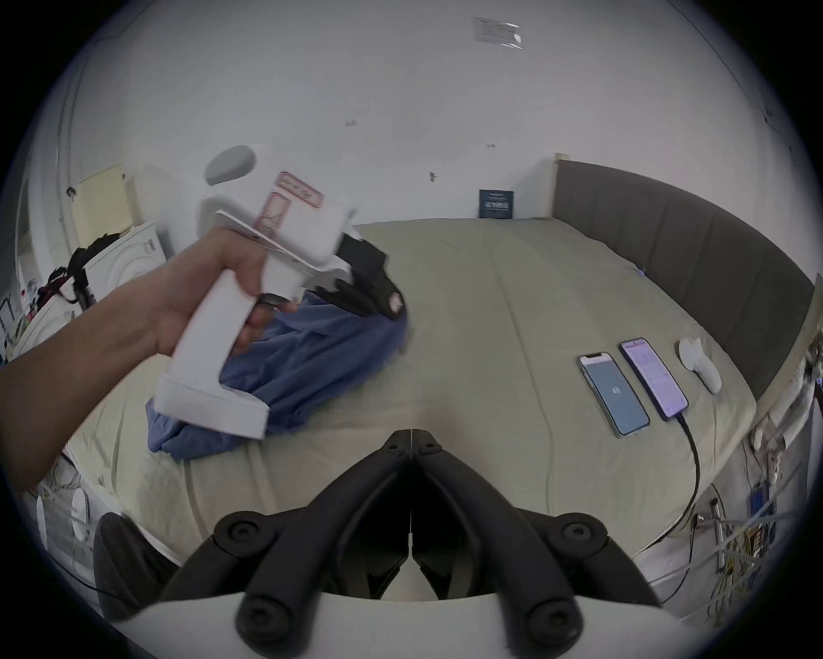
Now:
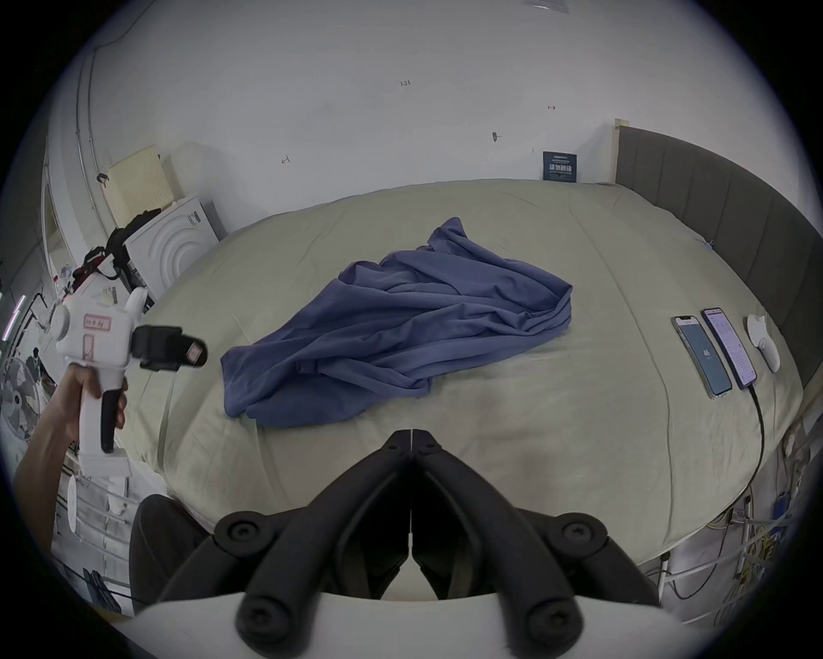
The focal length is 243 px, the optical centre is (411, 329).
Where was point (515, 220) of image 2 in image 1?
[428, 266]
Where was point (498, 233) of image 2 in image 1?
[407, 281]
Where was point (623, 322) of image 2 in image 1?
[513, 369]
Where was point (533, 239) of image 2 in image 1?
[439, 286]
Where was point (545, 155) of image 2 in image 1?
[482, 193]
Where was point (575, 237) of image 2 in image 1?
[484, 281]
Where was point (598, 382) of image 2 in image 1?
[467, 433]
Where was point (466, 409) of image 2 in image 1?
[335, 455]
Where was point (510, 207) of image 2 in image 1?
[429, 251]
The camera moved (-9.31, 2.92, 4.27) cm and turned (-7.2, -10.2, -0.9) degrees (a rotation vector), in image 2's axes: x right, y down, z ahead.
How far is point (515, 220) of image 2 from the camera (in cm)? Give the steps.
In image 1: (428, 266)
Lens distortion: too large to triangulate
Depth by eye ≈ 48.4 cm
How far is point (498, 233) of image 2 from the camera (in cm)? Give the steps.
In image 1: (407, 281)
Lens distortion: too large to triangulate
Depth by eye ≈ 44.9 cm
